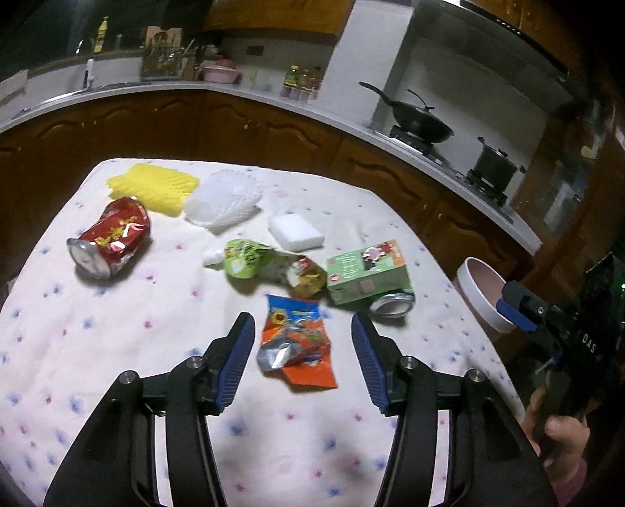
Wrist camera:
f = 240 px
Guess how far the spot at (405, 381) is from the lens.
7.0 cm.
For this image, determine the depth of the spot at (211, 108).
112.7 cm.
Calculate the distance from the spot at (433, 140) to the spot at (229, 290).
114.6 cm.
Given the spot at (384, 315) and the spot at (384, 371), return the one closer to the camera.
The spot at (384, 371).
Depth to the spot at (433, 140), please.
92.6 cm.
The spot at (229, 290) is how far from the camera?
23.7 cm.
Any idea how far the spot at (405, 381) is from the spot at (384, 371)?
0.9 cm.
